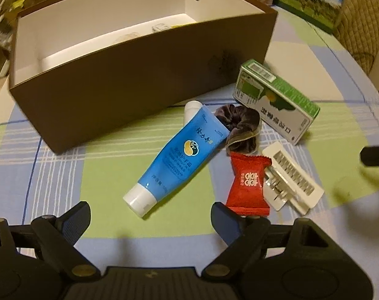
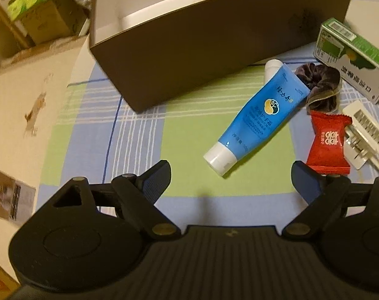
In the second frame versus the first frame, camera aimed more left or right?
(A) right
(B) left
(B)
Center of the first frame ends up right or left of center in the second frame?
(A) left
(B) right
(B)
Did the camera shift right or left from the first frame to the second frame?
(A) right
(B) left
(B)
